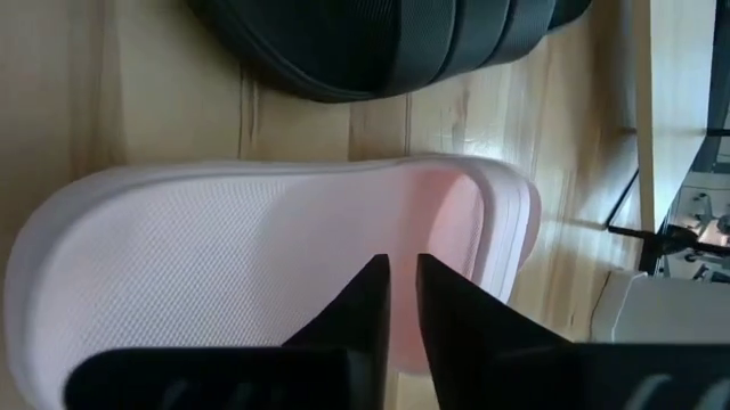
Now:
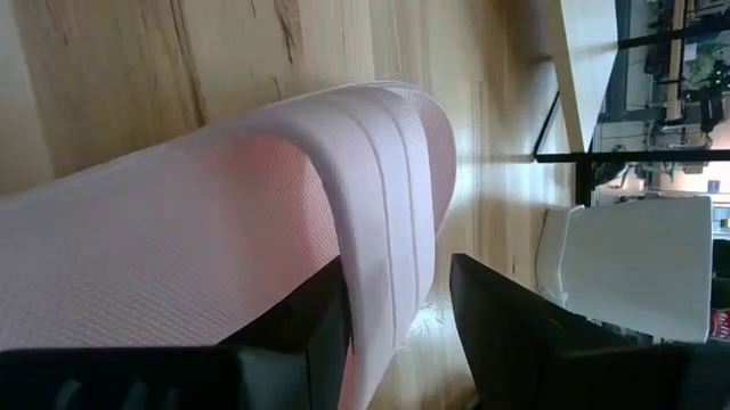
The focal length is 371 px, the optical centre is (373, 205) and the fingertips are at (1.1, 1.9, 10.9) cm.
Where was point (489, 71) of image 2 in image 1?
[580, 160]
